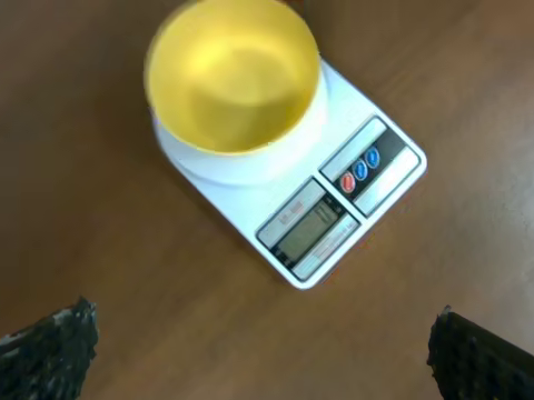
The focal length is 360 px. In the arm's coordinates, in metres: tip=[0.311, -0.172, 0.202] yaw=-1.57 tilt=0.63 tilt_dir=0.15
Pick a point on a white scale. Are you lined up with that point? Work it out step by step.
White scale: at (304, 193)
Going straight down, the gripper lands at: (292, 283)
Offset right in the image ≈ 0.010 m
Offset up in the image ≈ 0.072 m
Image right, in the arm's axes = (cos(yaw), sin(yaw)) = (cos(-1.57), sin(-1.57)) = (0.001, -1.000)
Image up, in the arm's axes = (-sin(yaw), cos(yaw)) = (1.000, 0.001)
Move = offset right * image right + offset up * image up = 0.010 * (0.001, -1.000) + 0.072 * (1.000, 0.001) = (0.072, -0.010) m
New position = tip + move = (0.311, -0.172) + (0.072, -0.010) = (0.383, -0.182) m
Distance to move = sqrt(0.072^2 + (-0.010)^2) = 0.073 m
Lined up (within 0.02 m)? 0.073 >= 0.02, so no
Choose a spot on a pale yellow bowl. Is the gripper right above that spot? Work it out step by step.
Pale yellow bowl: at (231, 65)
Going straight down, the gripper lands at: (292, 283)
Offset right in the image ≈ -0.048 m
Offset up in the image ≈ 0.176 m
Image right, in the arm's axes = (cos(yaw), sin(yaw)) = (cos(-1.57), sin(-1.57)) = (0.001, -1.000)
Image up, in the arm's axes = (-sin(yaw), cos(yaw)) = (1.000, 0.001)
Move = offset right * image right + offset up * image up = -0.048 * (0.001, -1.000) + 0.176 * (1.000, 0.001) = (0.176, 0.048) m
New position = tip + move = (0.311, -0.172) + (0.176, 0.048) = (0.487, -0.124) m
Distance to move = sqrt(0.176^2 + 0.048^2) = 0.182 m
Lined up (within 0.02 m)? 0.182 >= 0.02, so no
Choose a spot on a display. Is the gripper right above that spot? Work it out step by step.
Display: at (310, 228)
Going straight down, the gripper lands at: (292, 283)
Offset right in the image ≈ 0.015 m
Offset up in the image ≈ 0.045 m
Image right, in the arm's axes = (cos(yaw), sin(yaw)) = (cos(-1.57), sin(-1.57)) = (0.001, -1.000)
Image up, in the arm's axes = (-sin(yaw), cos(yaw)) = (1.000, 0.001)
Move = offset right * image right + offset up * image up = 0.015 * (0.001, -1.000) + 0.045 * (1.000, 0.001) = (0.045, -0.015) m
New position = tip + move = (0.311, -0.172) + (0.045, -0.015) = (0.356, -0.187) m
Distance to move = sqrt(0.045^2 + (-0.015)^2) = 0.047 m
Lined up (within 0.02 m)? 0.047 >= 0.02, so no
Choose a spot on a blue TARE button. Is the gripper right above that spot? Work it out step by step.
Blue TARE button: at (361, 167)
Going straight down, the gripper lands at: (292, 283)
Offset right in the image ≈ 0.056 m
Offset up in the image ≈ 0.095 m
Image right, in the arm's axes = (cos(yaw), sin(yaw)) = (cos(-1.57), sin(-1.57)) = (0.001, -1.000)
Image up, in the arm's axes = (-sin(yaw), cos(yaw)) = (1.000, 0.001)
Move = offset right * image right + offset up * image up = 0.056 * (0.001, -1.000) + 0.095 * (1.000, 0.001) = (0.095, -0.056) m
New position = tip + move = (0.311, -0.172) + (0.095, -0.056) = (0.406, -0.228) m
Distance to move = sqrt(0.095^2 + (-0.056)^2) = 0.110 m
Lined up (within 0.02 m)? 0.110 >= 0.02, so no
